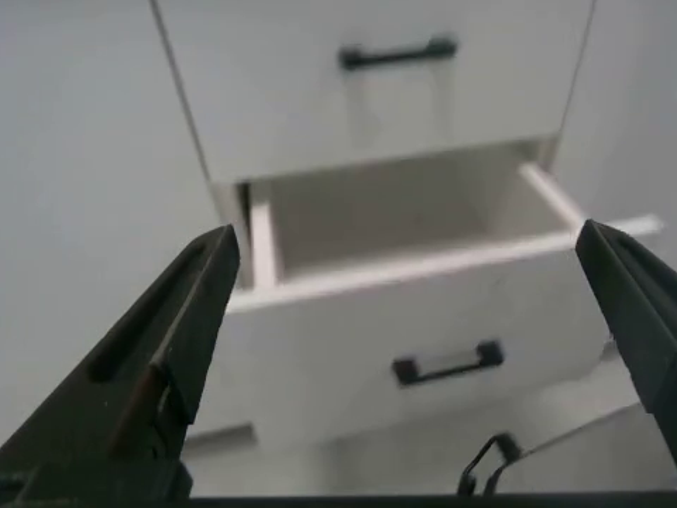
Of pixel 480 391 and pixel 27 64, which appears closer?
pixel 27 64

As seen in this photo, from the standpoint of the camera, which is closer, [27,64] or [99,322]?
[27,64]

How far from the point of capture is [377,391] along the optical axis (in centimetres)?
42.0

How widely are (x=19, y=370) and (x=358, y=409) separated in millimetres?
401

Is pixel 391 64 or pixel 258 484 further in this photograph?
pixel 258 484

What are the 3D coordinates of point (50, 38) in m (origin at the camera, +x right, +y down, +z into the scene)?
(-0.206, -0.154, 0.341)

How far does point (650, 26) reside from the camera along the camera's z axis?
42.9cm

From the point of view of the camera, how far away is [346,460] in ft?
2.431

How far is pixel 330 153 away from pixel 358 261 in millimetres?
171

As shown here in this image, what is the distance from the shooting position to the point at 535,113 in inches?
18.26

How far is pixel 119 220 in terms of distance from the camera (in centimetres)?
44.6

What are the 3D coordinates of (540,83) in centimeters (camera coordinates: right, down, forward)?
(20.2, -17.1, 44.4)

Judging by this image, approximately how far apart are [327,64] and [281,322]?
0.219 meters

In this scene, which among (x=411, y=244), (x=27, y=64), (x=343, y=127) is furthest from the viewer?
(x=411, y=244)

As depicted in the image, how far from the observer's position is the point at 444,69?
41.4 centimetres

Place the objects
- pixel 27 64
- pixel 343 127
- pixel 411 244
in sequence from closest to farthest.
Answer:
1. pixel 27 64
2. pixel 343 127
3. pixel 411 244

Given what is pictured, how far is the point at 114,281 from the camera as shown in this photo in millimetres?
491

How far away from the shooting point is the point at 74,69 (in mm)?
356

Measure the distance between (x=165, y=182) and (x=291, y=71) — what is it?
15.4 cm

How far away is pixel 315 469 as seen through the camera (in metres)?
0.732

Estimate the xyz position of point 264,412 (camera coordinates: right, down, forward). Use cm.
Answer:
(-6.5, 13.8, 40.3)

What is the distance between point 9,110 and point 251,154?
18.3 cm

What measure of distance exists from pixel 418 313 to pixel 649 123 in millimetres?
395
